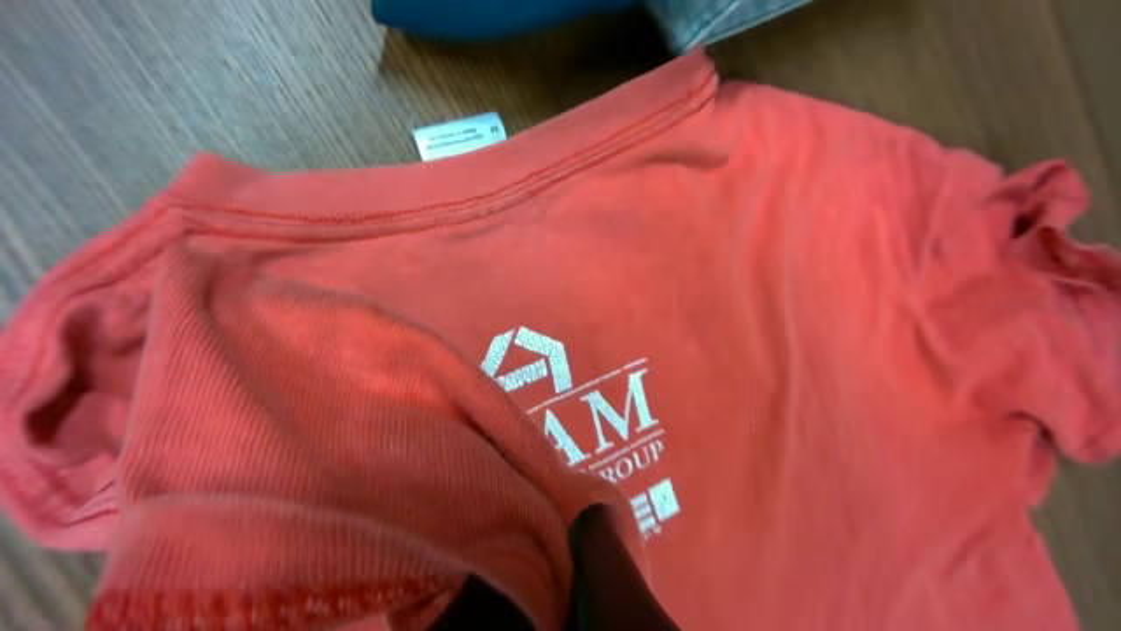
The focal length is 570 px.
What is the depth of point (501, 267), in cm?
19.8
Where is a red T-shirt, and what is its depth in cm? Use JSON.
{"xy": [783, 314], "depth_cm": 24.2}
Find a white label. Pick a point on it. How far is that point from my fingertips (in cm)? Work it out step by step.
Where the fingertips would meet: pixel (555, 518), depth ≈ 9.5 cm
White label: pixel (449, 139), depth ≈ 20.3 cm
Ahead = object depth - fingertip depth = 20.3 - 9.5 = 10.8 cm
Right of the fingertips ≈ -3.9 cm
Down from the fingertips ≈ -9.7 cm
Straight-line distance = sqrt(ahead^2 + right^2 + down^2) = sqrt(10.8^2 + (-3.9)^2 + (-9.7)^2) = 15.0 cm
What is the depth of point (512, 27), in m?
0.171
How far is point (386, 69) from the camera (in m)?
0.196
